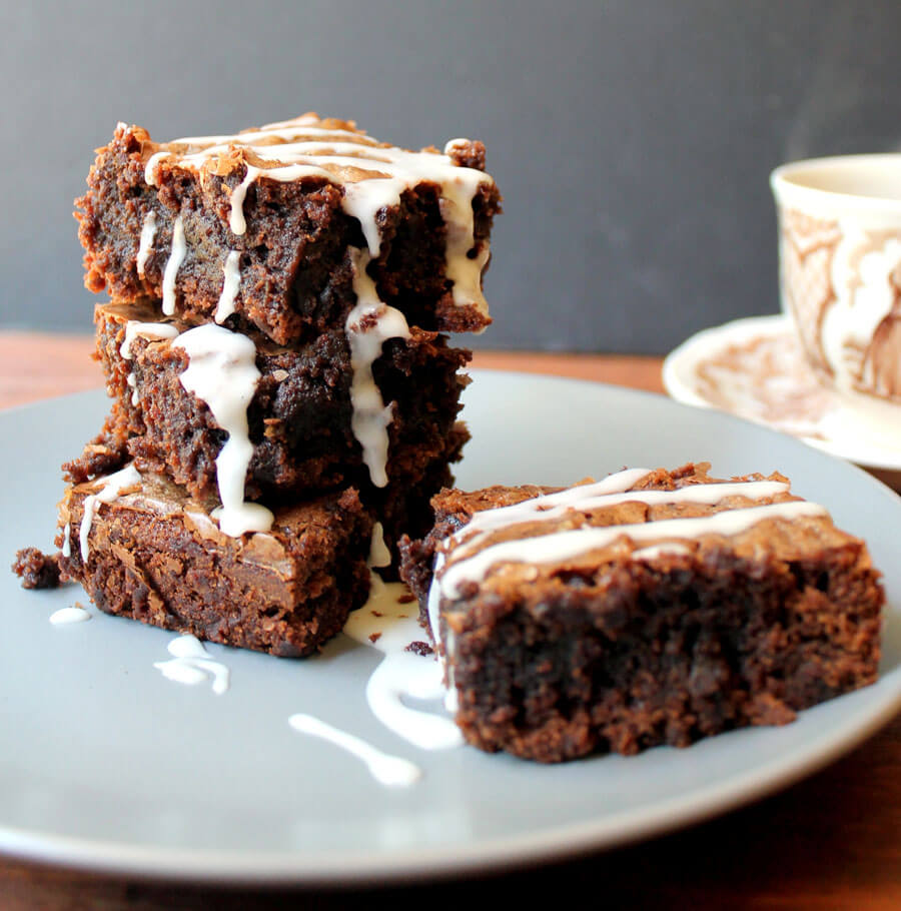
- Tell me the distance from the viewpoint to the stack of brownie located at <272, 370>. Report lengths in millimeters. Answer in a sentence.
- In this image, the depth of the stack of brownie located at <272, 370> is roughly 258 mm.
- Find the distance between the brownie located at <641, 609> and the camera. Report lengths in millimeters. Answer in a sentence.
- In this image, the depth of the brownie located at <641, 609> is roughly 220 mm.
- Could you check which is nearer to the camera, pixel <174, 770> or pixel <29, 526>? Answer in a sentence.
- Between pixel <174, 770> and pixel <29, 526>, the one that comes first in depth is pixel <174, 770>.
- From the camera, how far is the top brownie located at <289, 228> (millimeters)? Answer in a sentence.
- The distance from the camera to the top brownie located at <289, 228> is 252 mm.
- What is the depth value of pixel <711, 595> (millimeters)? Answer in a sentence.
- From the lens, pixel <711, 595> is about 220 mm away.
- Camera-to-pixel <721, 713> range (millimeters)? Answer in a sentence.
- The camera is separated from pixel <721, 713> by 220 mm.
